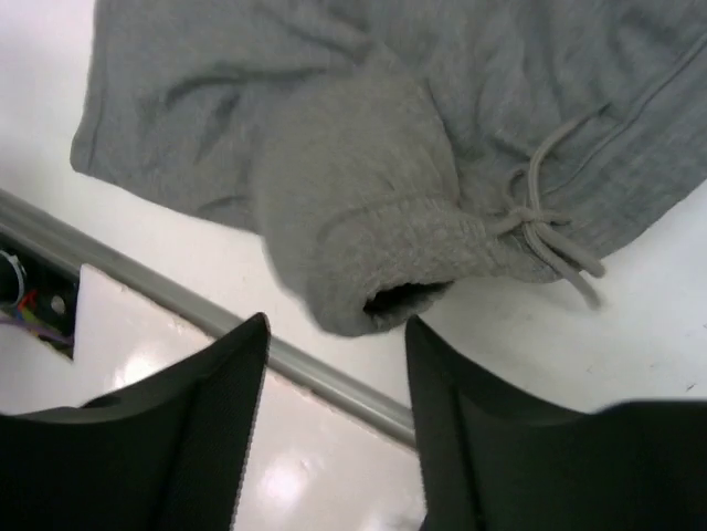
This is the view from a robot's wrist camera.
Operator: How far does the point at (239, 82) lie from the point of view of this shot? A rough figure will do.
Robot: 13 in
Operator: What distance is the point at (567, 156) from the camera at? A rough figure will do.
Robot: 10 in
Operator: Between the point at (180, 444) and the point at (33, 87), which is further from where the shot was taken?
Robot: The point at (33, 87)
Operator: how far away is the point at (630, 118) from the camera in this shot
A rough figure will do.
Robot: 9 in
